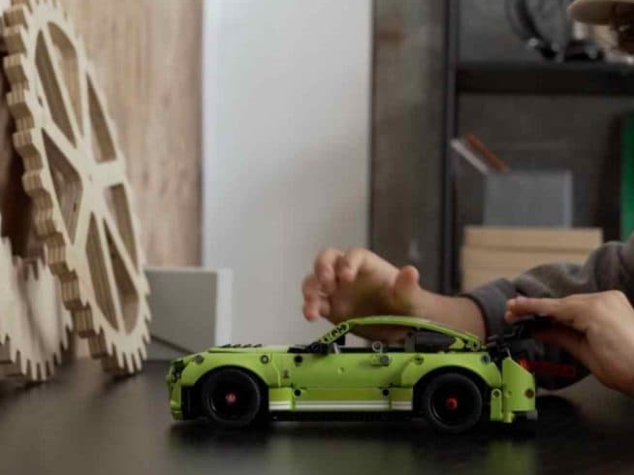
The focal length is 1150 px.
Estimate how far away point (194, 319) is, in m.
1.353
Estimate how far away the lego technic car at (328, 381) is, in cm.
81.2
